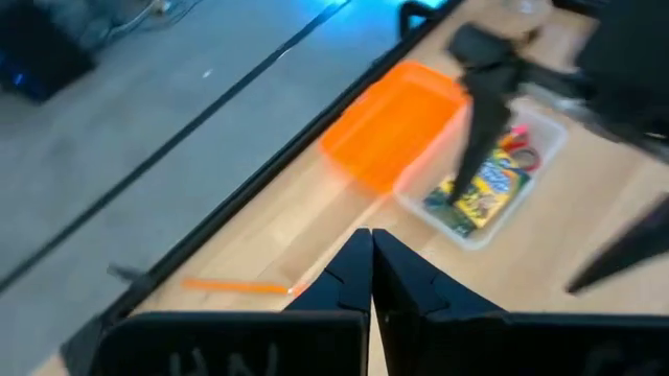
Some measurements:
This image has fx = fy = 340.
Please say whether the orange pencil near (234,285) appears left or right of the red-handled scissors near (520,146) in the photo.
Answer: Left
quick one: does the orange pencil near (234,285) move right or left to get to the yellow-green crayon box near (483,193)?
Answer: Right
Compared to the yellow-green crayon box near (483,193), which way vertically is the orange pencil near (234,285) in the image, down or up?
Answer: Down
